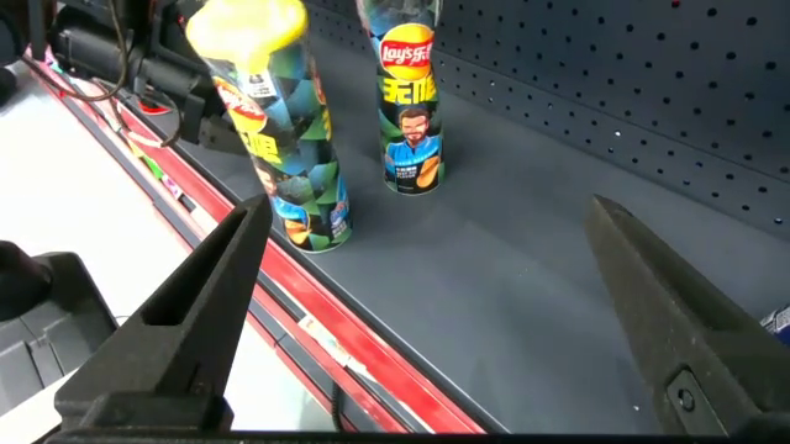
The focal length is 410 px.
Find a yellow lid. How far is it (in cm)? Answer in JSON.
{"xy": [240, 30], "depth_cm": 21.2}
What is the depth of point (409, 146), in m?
0.35
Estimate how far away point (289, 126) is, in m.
0.26
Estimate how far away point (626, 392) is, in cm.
27.8
